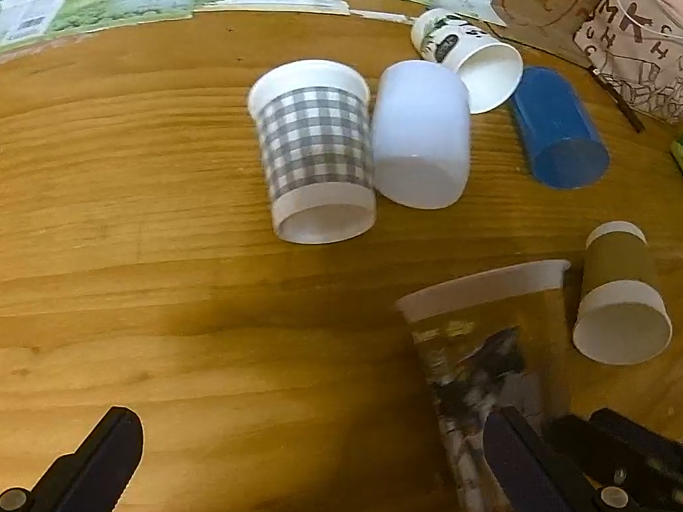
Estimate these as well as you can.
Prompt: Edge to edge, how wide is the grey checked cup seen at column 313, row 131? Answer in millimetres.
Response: 57 mm

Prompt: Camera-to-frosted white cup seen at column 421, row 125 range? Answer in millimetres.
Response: 214 mm

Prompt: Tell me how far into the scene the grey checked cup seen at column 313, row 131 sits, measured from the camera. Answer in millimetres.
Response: 189 mm

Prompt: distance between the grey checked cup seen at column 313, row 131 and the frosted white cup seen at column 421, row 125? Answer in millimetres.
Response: 69 mm

